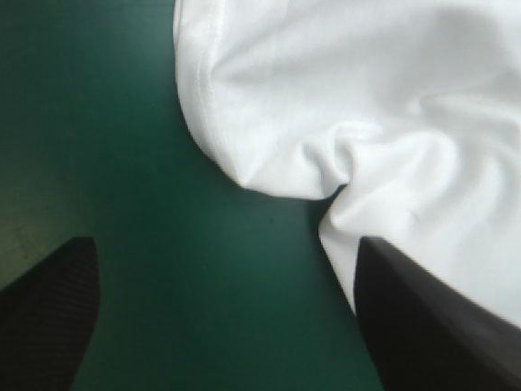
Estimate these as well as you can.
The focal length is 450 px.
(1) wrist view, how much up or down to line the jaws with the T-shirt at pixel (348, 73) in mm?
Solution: You need 30 mm up.
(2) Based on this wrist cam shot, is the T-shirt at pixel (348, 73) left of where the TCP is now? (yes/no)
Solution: no
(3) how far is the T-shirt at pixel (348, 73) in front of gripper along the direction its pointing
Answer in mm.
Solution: 113 mm more.
